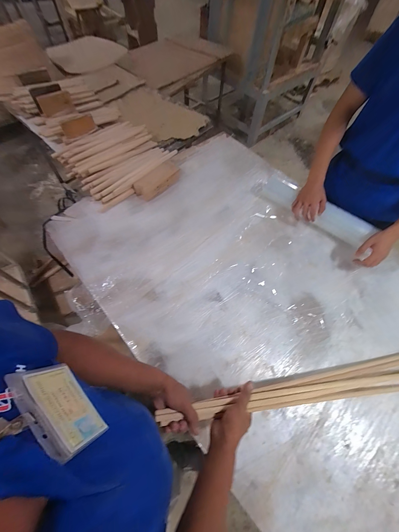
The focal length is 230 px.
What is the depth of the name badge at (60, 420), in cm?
23.7
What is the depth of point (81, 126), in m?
1.043
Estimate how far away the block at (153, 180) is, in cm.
99.2
